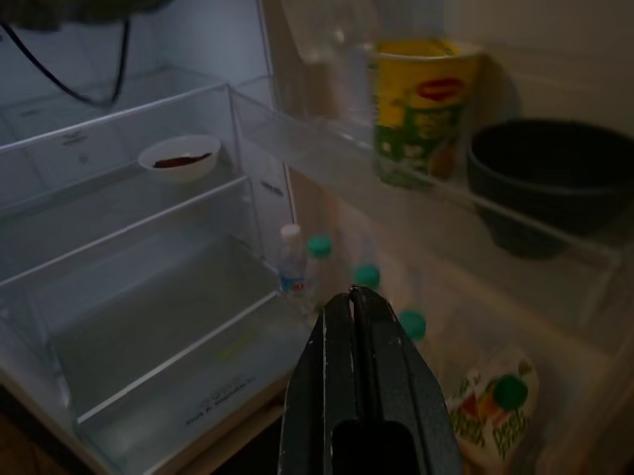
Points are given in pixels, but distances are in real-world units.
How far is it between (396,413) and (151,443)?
2.427 feet

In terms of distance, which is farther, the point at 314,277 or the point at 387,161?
the point at 314,277

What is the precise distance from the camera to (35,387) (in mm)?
566

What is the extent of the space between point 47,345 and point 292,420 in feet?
2.634

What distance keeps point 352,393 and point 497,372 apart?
0.872 ft

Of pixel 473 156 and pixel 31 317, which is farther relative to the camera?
pixel 31 317

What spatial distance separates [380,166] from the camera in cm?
30.5

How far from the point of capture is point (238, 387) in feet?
2.341

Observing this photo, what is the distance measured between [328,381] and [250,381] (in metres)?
0.709

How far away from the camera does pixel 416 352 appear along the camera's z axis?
0.260 ft

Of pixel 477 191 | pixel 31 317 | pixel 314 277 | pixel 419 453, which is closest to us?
pixel 419 453

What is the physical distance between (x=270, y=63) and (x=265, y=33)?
1.30 inches

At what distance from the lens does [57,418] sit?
22.79 inches

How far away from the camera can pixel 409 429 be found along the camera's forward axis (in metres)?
0.065

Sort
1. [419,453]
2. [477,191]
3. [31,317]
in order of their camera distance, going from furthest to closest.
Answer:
1. [31,317]
2. [477,191]
3. [419,453]

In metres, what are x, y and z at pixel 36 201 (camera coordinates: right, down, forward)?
(-0.479, -0.052, 0.678)

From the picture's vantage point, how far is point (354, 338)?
0.270 feet

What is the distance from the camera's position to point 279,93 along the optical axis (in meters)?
0.473

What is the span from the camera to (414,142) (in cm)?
27.4

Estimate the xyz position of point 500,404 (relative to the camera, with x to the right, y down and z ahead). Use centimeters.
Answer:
(13.2, 12.4, 28.4)

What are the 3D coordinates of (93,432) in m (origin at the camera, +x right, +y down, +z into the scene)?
(-0.339, 0.306, 0.603)

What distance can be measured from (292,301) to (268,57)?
1.044 ft

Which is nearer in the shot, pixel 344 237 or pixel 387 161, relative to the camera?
pixel 387 161
